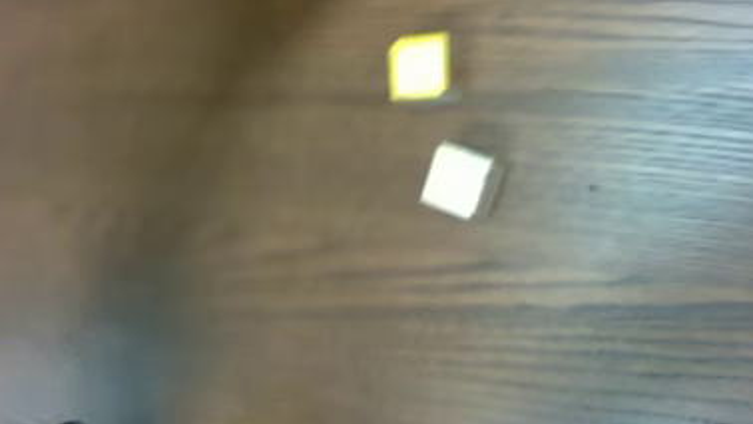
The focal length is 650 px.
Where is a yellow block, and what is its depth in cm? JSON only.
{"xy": [419, 52], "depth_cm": 33.4}
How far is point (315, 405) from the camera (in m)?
0.410
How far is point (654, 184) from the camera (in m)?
0.315
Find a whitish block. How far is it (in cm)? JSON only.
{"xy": [463, 184], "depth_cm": 32.7}
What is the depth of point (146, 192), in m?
0.468
